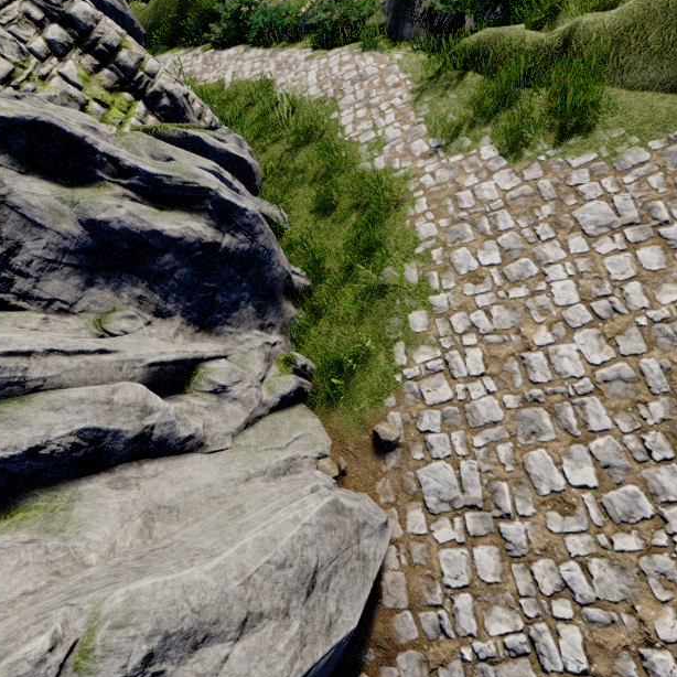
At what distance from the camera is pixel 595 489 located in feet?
11.6

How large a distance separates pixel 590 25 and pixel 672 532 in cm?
721

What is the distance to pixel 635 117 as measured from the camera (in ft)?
15.7

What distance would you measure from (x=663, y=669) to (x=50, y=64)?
1042 centimetres

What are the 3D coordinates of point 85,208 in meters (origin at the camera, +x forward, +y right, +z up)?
(3.21, -2.28, 1.17)

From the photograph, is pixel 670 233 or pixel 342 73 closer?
pixel 670 233

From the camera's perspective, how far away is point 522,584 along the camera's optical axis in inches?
137

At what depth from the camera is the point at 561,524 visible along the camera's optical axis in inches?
139

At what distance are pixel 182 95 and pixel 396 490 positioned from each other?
8.42 meters

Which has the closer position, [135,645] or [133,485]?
[135,645]

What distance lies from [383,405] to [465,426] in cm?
99

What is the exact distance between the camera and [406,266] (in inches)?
200

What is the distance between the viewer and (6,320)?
2902 mm

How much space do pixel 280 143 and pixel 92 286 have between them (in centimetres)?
646

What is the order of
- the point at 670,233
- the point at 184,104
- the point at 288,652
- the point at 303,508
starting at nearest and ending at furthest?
the point at 288,652 < the point at 303,508 < the point at 670,233 < the point at 184,104

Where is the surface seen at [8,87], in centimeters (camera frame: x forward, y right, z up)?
(485, -450, 342)

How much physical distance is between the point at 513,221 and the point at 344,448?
3.86m

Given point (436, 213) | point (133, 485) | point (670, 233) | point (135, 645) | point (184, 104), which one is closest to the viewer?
point (135, 645)

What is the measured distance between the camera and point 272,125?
27.3ft

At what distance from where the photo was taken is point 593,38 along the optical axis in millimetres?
5452

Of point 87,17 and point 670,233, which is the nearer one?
point 670,233

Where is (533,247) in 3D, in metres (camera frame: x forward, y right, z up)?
(4.65, 2.59, 1.21)

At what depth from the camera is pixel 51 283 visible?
3.13 meters
